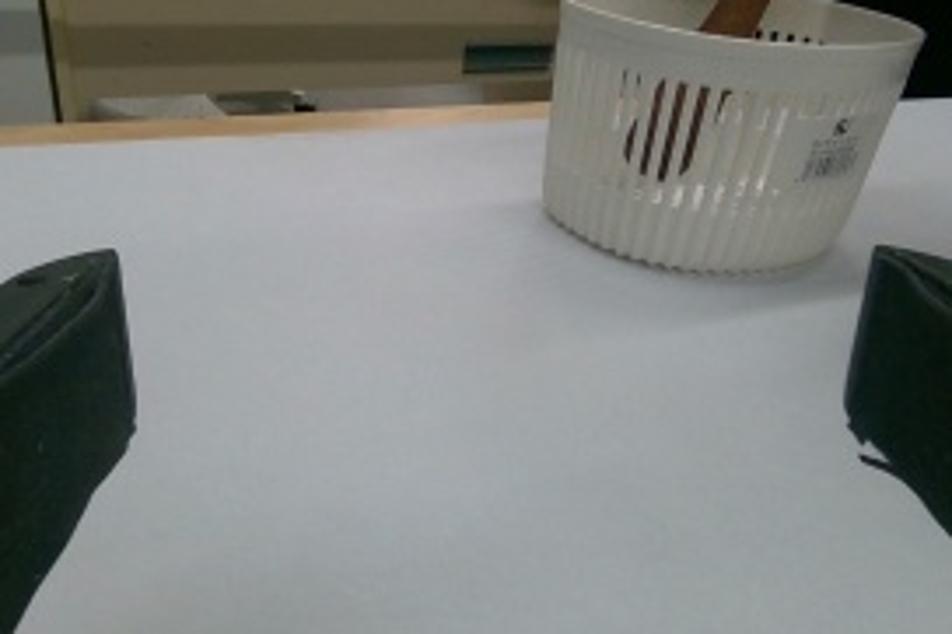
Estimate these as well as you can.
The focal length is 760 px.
**Question:** Depth reading at the white basket seen at column 719, row 190? (Unit: inches) Digits only.
**Answer:** 11.9

**Question:** Would you mind estimating how wide the white basket seen at column 719, row 190 is? (Unit: inches) Digits only.
**Answer:** 5.2

